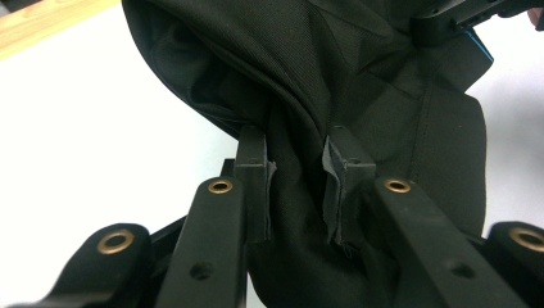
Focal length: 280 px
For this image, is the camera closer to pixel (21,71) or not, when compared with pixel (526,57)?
Yes

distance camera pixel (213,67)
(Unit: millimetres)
106 millimetres

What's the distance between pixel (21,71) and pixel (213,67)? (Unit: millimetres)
294 millimetres

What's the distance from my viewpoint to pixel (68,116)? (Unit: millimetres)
259 millimetres

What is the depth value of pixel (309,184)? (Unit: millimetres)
105 millimetres

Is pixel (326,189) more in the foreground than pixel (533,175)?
Yes

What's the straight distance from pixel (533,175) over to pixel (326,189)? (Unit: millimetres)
296 millimetres

